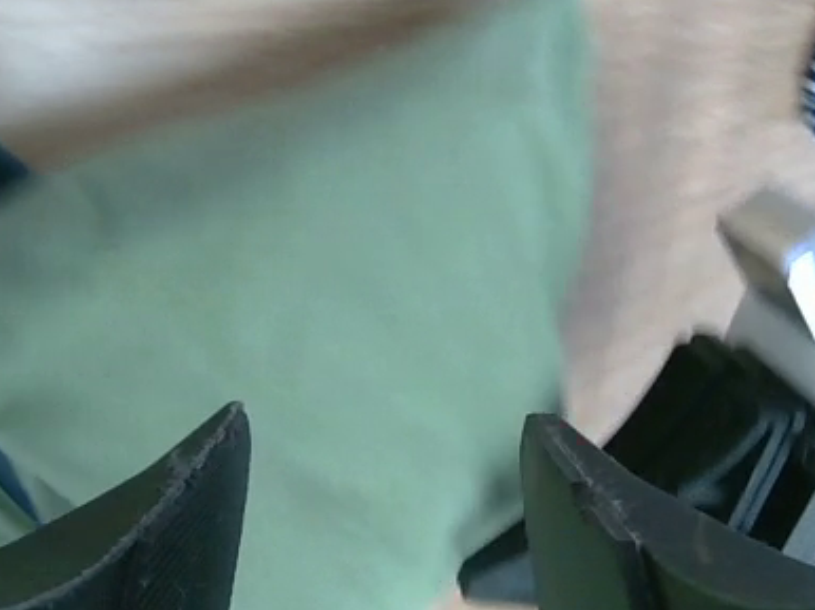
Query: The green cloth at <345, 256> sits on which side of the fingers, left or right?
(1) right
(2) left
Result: 2
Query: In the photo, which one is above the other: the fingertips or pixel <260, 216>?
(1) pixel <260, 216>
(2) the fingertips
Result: 1
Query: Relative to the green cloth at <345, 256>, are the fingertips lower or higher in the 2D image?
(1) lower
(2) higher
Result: 1
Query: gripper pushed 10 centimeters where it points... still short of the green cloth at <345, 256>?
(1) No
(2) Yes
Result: 1
